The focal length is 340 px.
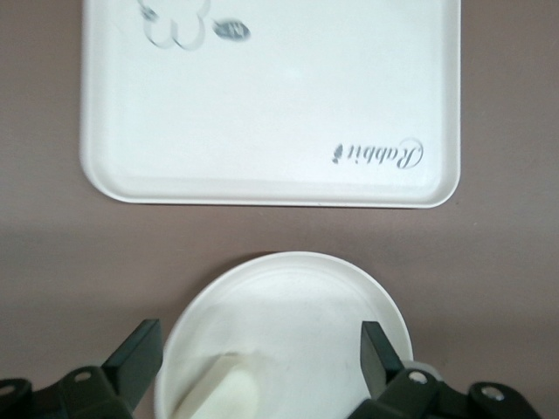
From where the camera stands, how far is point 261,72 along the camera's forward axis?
272 millimetres

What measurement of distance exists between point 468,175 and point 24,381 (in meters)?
0.343

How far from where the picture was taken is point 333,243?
28.8 centimetres

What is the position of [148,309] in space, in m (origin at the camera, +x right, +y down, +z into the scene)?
(-0.102, 0.073, 0.257)

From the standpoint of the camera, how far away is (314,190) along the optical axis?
0.925 ft

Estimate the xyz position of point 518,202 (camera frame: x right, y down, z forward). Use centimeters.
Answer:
(23.1, -1.0, 32.8)

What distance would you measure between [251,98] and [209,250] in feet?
0.412

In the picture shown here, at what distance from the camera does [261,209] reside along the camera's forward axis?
0.905 feet

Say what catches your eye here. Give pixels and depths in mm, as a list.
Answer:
- doughy bun (223, 395): 249 mm

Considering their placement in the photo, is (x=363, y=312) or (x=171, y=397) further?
(x=363, y=312)

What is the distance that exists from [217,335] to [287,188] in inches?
5.07

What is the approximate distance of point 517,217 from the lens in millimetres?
328

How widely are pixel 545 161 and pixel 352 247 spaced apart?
222mm

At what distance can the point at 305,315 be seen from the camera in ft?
0.909

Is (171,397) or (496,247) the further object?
(496,247)

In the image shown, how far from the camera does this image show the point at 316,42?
282 mm

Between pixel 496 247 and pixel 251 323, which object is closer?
pixel 251 323

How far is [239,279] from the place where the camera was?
0.260 metres
